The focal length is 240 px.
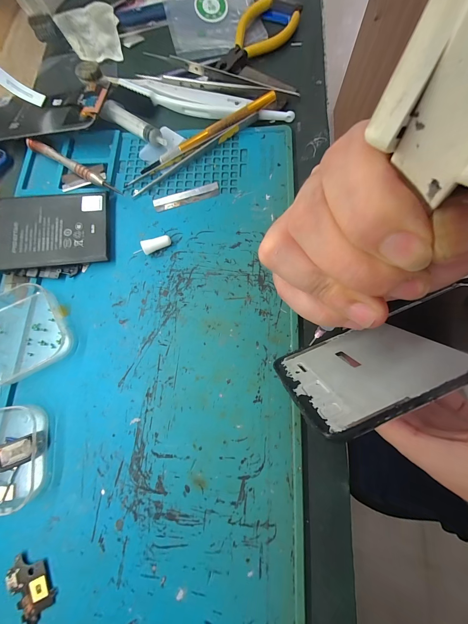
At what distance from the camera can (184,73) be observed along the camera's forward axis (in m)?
0.24

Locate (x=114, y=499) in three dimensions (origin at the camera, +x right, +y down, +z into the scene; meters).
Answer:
(-0.078, 0.123, 0.160)

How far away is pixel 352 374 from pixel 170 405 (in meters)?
0.12

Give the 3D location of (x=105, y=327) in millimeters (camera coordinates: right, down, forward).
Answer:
(-99, 12, 188)

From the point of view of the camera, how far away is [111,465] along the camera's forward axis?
6.46 inches

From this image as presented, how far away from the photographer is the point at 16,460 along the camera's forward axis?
159 mm

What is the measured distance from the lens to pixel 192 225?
0.20 meters

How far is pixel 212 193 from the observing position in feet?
0.69

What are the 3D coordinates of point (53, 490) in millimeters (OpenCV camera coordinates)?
(-120, 119, 162)

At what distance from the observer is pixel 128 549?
15.3 centimetres

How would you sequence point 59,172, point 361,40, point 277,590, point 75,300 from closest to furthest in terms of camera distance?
point 277,590 → point 75,300 → point 59,172 → point 361,40

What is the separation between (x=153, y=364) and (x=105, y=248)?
102mm

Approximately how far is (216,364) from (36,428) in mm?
131

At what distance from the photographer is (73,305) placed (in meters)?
0.19

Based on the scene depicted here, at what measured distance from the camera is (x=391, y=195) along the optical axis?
2.67 inches

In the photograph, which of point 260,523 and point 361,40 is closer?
point 260,523

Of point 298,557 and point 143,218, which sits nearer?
point 298,557

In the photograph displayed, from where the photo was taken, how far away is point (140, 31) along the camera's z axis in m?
0.26

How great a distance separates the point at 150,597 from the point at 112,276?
0.694 feet

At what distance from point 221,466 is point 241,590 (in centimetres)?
6.6

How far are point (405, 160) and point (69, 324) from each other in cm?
22.0

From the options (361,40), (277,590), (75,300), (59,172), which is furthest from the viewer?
(361,40)

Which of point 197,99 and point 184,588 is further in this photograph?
point 197,99
